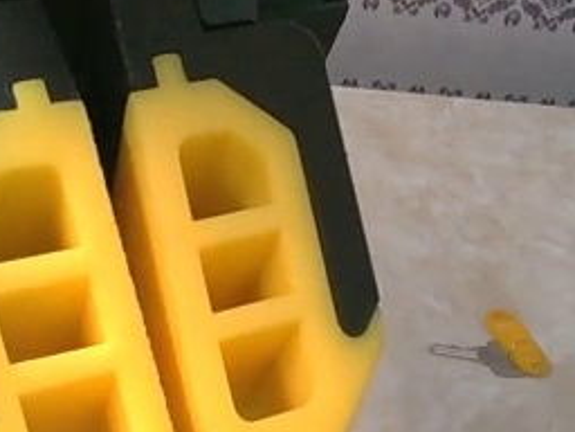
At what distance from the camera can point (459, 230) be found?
1.908 ft

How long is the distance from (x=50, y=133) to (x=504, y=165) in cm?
58.1

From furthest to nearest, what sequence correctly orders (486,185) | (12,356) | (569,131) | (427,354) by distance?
(569,131) > (486,185) > (427,354) > (12,356)

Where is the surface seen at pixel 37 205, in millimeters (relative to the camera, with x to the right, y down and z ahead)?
(-29, -1, 100)

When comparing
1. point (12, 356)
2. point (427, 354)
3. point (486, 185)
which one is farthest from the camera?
point (486, 185)

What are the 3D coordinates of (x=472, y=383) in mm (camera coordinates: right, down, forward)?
(99, 90, 483)

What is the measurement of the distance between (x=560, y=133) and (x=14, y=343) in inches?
25.49

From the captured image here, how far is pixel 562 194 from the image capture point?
0.631 meters

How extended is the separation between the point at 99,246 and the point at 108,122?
0.022 m

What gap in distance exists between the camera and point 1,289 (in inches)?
3.59

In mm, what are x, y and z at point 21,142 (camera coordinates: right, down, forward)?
(-29, -8, 96)

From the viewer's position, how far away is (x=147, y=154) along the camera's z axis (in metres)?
0.101

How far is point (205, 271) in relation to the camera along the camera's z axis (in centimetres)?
10.5

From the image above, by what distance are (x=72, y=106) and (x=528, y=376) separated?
43.5 centimetres

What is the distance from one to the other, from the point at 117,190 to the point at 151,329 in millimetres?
18

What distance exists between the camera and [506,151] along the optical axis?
66.2 centimetres

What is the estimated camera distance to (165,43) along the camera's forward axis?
4.17 inches

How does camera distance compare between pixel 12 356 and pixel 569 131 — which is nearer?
pixel 12 356

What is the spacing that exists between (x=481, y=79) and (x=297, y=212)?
0.700m

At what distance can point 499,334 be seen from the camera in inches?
20.11

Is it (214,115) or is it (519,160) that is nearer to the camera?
(214,115)

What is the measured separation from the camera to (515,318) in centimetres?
52.3
